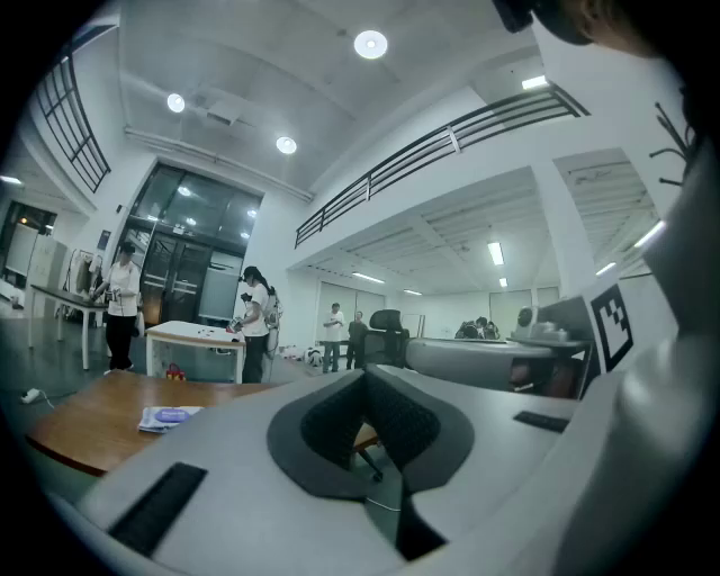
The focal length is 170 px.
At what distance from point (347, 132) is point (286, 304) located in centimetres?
435.9

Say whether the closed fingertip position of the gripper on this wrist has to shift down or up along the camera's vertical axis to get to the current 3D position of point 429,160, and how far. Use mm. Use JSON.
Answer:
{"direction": "up", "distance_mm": 1616}

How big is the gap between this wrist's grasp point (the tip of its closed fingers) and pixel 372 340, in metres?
1.33

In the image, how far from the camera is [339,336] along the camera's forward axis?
3.89 metres

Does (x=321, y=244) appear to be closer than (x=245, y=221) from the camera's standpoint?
Yes

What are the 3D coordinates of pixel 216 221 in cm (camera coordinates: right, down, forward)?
(-364.0, -163.4, 332.4)

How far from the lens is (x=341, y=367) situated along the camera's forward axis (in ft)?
13.04

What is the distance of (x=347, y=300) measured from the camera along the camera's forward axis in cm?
576.5

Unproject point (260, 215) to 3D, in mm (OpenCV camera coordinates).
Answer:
(-2690, -1880, 3918)

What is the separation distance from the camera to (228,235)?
3.55 metres

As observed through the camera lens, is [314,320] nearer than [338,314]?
No

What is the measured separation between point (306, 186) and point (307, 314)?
146.47 inches

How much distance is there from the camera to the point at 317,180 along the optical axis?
160.73 inches

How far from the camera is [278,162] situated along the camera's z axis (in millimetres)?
3547

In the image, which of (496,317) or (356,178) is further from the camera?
(496,317)

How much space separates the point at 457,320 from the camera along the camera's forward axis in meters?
5.35

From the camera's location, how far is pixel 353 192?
284.3cm

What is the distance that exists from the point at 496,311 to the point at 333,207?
20.312 feet

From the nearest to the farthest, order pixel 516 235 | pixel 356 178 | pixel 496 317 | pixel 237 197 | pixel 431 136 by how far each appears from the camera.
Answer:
pixel 431 136, pixel 516 235, pixel 356 178, pixel 237 197, pixel 496 317

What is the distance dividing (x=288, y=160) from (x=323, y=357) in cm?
515.2

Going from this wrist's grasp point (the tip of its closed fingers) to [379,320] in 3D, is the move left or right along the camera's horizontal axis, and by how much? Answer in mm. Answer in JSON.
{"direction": "right", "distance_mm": 141}

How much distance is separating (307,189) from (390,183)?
3.37 metres

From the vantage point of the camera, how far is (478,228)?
2225mm

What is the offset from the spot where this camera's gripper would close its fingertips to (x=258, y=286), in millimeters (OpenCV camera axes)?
(-1117, -51, 1540)

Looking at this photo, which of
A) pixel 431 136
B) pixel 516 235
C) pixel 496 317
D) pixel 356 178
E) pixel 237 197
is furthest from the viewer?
pixel 496 317

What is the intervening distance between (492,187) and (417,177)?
89.5cm

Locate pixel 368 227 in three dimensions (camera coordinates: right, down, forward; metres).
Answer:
(0.093, -0.814, 2.285)
